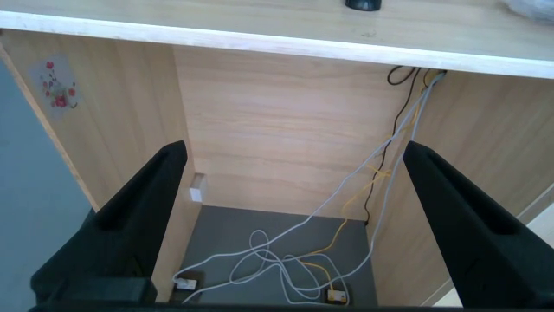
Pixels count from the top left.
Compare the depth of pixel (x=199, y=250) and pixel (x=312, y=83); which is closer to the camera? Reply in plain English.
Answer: That would be pixel (x=312, y=83).
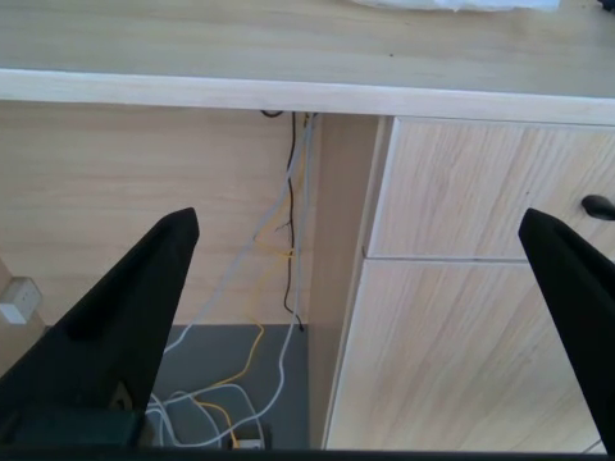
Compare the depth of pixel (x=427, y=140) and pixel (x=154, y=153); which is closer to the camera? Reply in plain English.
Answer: That would be pixel (x=427, y=140).
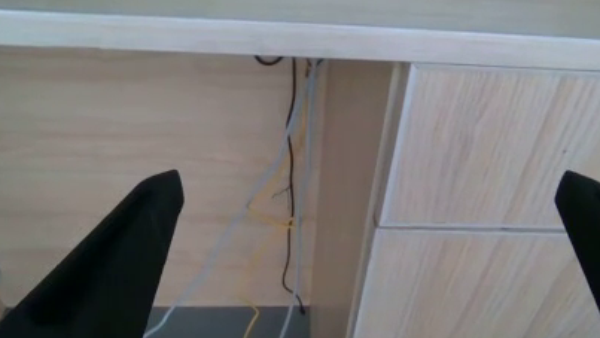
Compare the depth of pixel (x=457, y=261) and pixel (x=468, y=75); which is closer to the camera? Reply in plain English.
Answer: That would be pixel (x=468, y=75).
